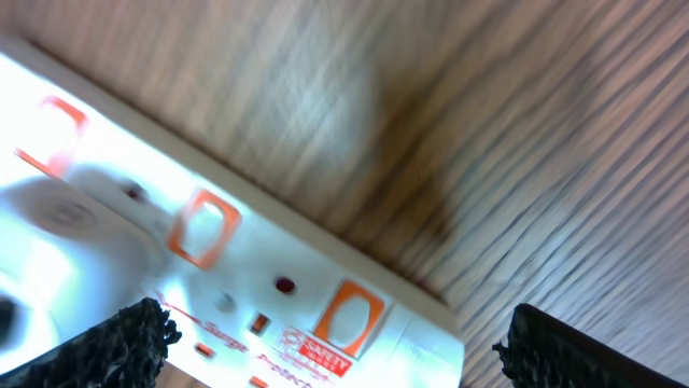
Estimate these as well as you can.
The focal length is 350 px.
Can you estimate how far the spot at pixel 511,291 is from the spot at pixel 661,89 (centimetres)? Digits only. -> 7.8
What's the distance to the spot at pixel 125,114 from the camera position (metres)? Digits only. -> 0.115
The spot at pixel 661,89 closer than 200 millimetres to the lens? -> Yes
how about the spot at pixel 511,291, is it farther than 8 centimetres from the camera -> Yes
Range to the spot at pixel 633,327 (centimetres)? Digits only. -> 12.5
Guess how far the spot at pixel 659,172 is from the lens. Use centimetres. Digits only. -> 11.0
